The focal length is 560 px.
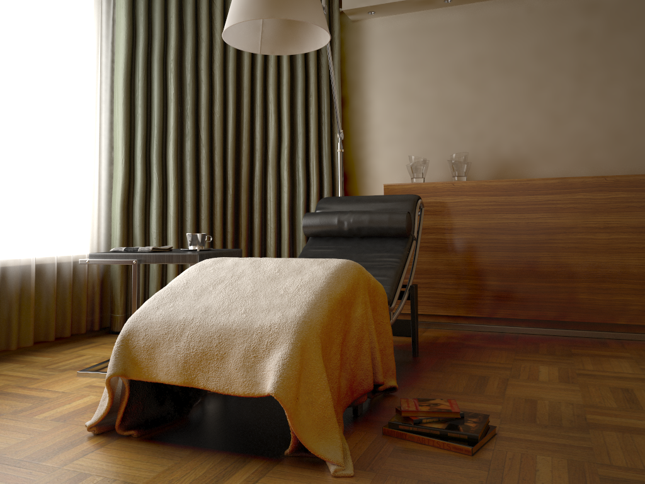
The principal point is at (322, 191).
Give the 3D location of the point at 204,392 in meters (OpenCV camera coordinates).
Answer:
(-0.44, 0.75, 2.08)

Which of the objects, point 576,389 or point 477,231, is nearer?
point 576,389

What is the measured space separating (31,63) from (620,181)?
3.21 m

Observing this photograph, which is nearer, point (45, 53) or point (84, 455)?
point (84, 455)

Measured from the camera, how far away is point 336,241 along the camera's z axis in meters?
2.91

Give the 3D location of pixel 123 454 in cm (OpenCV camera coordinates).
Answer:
(-55, 73, 154)

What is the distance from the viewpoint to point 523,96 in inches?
146

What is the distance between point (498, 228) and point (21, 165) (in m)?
2.62

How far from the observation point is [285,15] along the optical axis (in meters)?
2.11

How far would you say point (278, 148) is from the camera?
3851 mm

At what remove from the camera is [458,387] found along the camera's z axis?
2.15 meters

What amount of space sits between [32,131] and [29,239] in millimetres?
552

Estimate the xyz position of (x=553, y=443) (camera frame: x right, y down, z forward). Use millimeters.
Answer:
(661, 719, 1588)

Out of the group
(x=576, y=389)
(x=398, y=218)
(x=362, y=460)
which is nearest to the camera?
(x=362, y=460)

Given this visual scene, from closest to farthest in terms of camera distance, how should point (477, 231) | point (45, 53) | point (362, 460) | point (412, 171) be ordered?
point (362, 460) → point (45, 53) → point (477, 231) → point (412, 171)

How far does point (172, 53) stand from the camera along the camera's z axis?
347 centimetres

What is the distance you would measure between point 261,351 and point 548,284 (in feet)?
7.32

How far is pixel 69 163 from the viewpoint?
3.08 metres

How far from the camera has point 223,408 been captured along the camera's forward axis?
6.30 ft

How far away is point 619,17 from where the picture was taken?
3.51 meters

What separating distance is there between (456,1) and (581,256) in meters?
1.89

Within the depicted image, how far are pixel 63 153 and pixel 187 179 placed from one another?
72 cm

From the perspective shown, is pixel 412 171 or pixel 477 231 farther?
pixel 412 171
